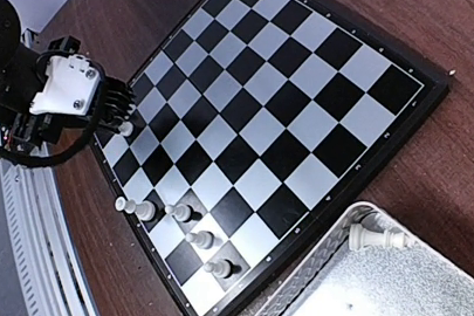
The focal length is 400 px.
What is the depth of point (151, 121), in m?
0.40
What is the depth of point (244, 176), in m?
0.33
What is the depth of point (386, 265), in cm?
26.3
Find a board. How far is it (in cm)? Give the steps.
Pixel: (277, 103)
Opposite edges: (144, 247), (349, 20)
Size in the image = √((349 - 144)² + (247 - 20)²) = 306 px
Actual size ≈ 27.5 cm
Depth = focal length · actual size / size in the image = 400 · 27.5 / 306 = 35.9 cm
